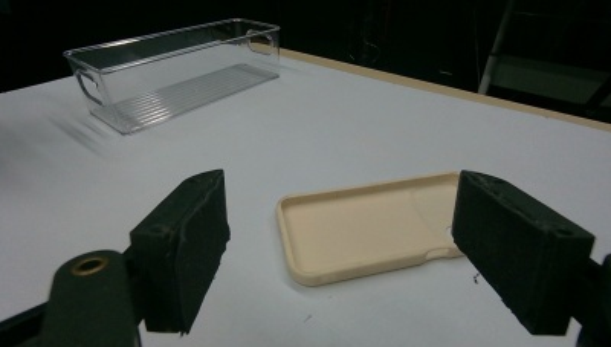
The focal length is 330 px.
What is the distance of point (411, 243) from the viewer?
237mm

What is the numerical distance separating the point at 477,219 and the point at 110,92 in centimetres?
36.7

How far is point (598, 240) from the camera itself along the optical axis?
0.780ft

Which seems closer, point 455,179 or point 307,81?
point 455,179

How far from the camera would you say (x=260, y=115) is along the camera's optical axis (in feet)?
1.337

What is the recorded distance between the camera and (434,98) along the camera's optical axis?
447 millimetres

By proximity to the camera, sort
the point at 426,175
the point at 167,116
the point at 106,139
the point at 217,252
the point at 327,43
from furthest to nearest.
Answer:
the point at 327,43 → the point at 167,116 → the point at 106,139 → the point at 426,175 → the point at 217,252

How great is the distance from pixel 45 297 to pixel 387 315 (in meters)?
0.207

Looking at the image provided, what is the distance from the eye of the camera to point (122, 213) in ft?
0.869

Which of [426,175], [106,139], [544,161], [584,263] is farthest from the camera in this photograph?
[106,139]

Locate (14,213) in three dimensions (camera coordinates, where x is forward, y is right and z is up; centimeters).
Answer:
(26.5, -23.0, -3.1)

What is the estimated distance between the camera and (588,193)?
0.281m

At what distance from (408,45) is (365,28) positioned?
267 mm

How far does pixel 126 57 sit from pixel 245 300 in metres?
0.362

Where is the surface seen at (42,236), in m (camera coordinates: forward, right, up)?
(0.245, -0.193, -0.046)

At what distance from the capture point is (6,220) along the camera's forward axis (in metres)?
0.259

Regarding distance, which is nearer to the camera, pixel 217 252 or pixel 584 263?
pixel 584 263

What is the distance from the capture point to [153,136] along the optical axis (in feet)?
1.193

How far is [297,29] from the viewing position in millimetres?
1705

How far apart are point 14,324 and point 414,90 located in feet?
1.592

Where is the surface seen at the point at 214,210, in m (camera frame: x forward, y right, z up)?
(0.087, -0.023, -0.009)

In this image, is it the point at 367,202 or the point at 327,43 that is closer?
the point at 367,202

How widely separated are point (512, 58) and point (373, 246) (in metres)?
1.582
